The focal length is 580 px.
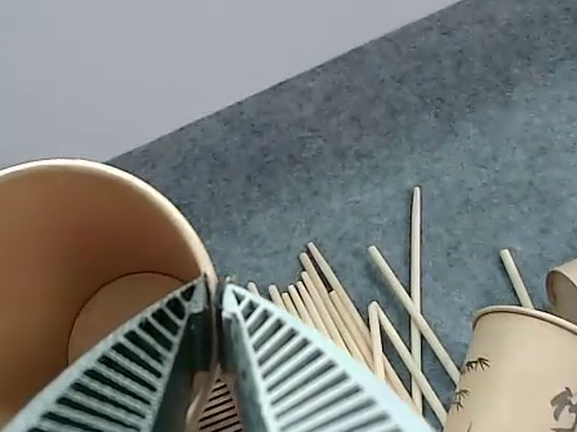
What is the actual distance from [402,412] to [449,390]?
272mm

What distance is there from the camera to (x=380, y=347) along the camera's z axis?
0.353m

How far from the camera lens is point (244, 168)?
42.8 centimetres

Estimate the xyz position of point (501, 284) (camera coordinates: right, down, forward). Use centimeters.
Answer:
(13.1, 4.2, 37.2)

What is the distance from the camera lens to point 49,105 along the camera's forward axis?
1.268 ft

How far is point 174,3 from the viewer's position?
14.71 inches

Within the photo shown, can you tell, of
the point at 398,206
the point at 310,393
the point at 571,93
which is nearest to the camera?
the point at 310,393

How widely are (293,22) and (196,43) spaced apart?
0.076 meters

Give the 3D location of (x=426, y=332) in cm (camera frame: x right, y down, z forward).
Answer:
(8.2, 6.9, 35.6)

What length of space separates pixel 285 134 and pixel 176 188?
0.303 ft

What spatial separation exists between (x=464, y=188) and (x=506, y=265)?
0.199ft

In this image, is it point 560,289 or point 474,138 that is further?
point 474,138

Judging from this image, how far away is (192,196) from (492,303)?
0.689 feet

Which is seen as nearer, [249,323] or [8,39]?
[249,323]

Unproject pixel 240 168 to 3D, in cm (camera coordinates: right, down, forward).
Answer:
(-3.5, -3.5, 42.8)

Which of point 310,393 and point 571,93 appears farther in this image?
point 571,93

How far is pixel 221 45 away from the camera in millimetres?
418

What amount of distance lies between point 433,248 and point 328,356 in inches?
11.68

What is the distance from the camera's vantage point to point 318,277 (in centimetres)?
37.8

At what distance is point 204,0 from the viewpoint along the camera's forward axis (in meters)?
0.383

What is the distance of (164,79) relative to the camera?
16.42 inches

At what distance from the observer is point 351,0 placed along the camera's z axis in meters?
0.442

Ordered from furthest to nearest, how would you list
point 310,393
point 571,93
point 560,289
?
1. point 571,93
2. point 560,289
3. point 310,393
